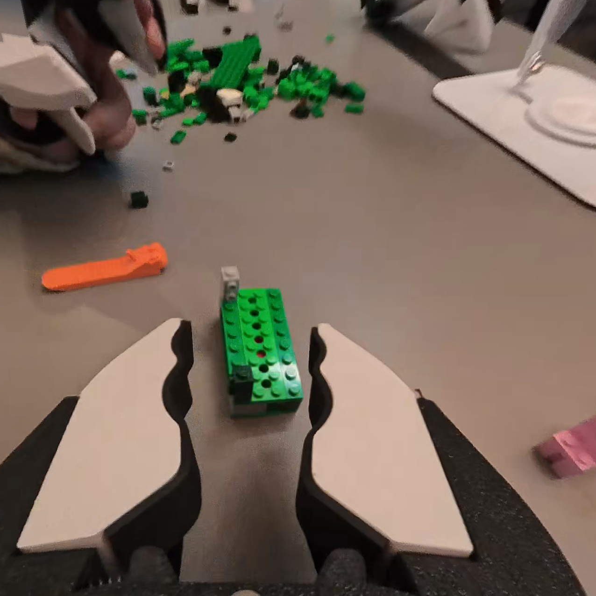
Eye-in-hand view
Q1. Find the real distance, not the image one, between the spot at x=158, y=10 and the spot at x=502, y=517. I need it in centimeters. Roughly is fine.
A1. 27 cm

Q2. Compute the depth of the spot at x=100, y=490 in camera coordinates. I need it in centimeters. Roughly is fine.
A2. 6 cm

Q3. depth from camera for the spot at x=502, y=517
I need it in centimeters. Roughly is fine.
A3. 7 cm

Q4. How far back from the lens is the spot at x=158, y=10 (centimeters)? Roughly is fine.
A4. 22 cm

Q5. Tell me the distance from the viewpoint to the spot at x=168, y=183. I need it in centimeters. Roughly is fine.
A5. 29 cm

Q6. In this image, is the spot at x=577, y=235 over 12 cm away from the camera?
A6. Yes

